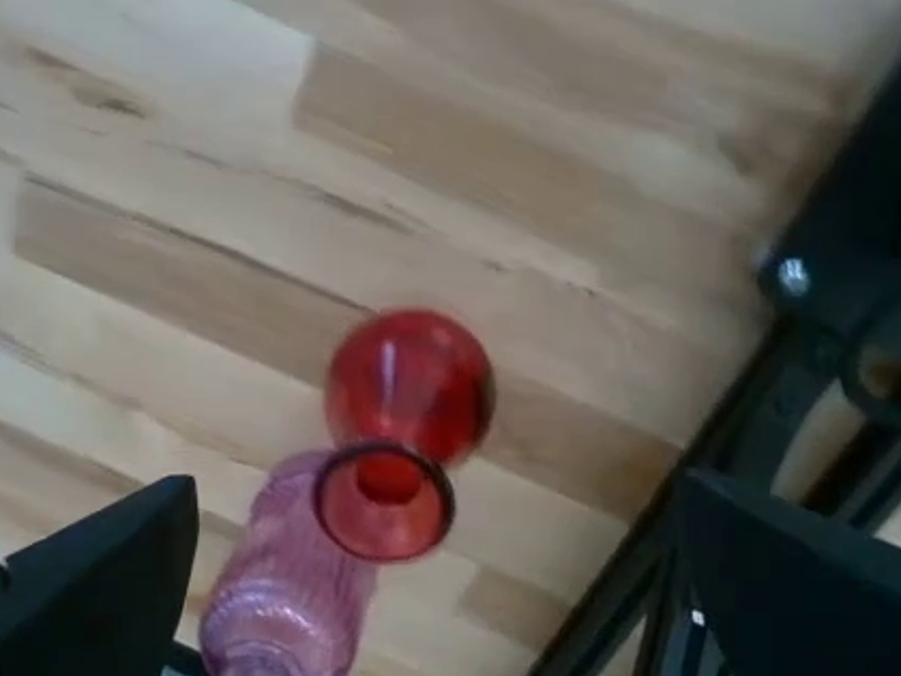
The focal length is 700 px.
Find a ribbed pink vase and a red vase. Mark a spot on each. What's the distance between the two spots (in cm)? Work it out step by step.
Ribbed pink vase: pixel (294, 586), depth ≈ 25.3 cm
Red vase: pixel (408, 389), depth ≈ 25.4 cm
Gap in the image plane ≈ 8.3 cm
Depth gap = 25.4 - 25.3 = 0.1 cm
Distance = √(gap in the image plane² + depth gap²) = √(8.3² + 0.1²) = 8.3 cm
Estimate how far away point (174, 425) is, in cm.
33.3
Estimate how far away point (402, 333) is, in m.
0.280
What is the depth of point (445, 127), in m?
0.260
